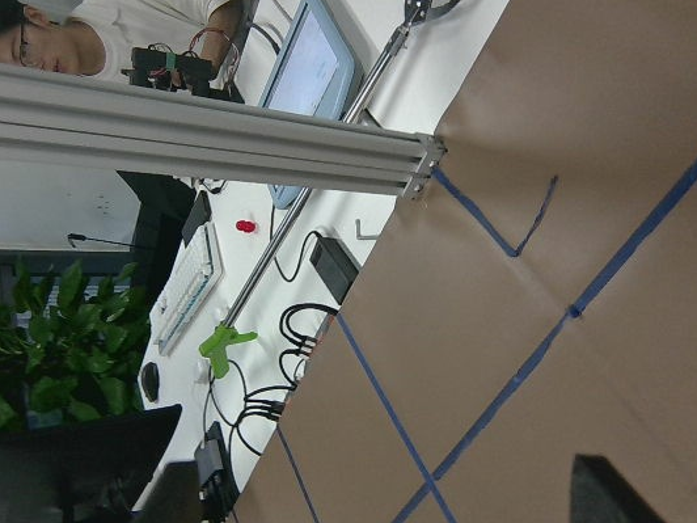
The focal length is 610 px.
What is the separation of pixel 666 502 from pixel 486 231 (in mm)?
258

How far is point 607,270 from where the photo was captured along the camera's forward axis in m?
0.472

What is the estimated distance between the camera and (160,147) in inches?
18.54

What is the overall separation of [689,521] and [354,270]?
0.519 m

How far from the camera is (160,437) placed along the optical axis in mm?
1091

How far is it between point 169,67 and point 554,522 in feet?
3.265

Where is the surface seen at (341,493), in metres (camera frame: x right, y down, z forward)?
(-0.009, 0.291, 0.770)

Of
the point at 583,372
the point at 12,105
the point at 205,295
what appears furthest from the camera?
the point at 205,295

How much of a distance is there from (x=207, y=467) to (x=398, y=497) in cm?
70.4

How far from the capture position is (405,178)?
61.3 cm

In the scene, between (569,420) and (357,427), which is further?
(357,427)

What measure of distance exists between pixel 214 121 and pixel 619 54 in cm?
31.5

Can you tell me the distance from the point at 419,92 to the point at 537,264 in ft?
1.088

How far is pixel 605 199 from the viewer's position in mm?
473

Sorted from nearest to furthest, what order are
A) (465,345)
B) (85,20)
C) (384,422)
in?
(465,345) → (384,422) → (85,20)

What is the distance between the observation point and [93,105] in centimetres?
42.7

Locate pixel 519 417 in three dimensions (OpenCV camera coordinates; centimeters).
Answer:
(15.0, 13.7, 53.9)

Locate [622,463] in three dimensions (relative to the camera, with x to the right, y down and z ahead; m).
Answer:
(0.204, 0.150, 0.459)

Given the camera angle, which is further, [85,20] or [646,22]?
[85,20]

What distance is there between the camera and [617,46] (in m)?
0.465

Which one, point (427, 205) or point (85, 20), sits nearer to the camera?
point (427, 205)

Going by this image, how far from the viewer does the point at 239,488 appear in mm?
1162

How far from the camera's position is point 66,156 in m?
0.443
